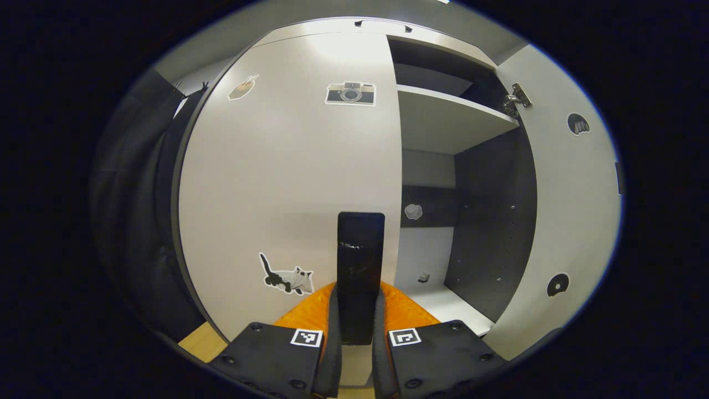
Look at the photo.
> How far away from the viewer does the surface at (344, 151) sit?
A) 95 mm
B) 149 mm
B) 149 mm
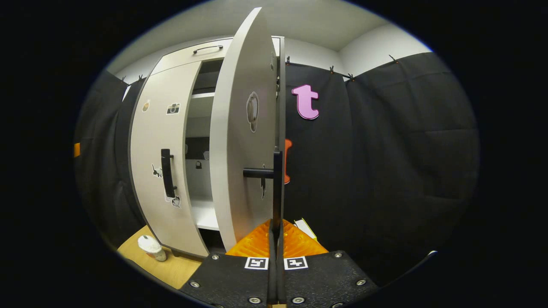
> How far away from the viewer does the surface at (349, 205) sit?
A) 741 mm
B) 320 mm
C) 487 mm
A) 741 mm
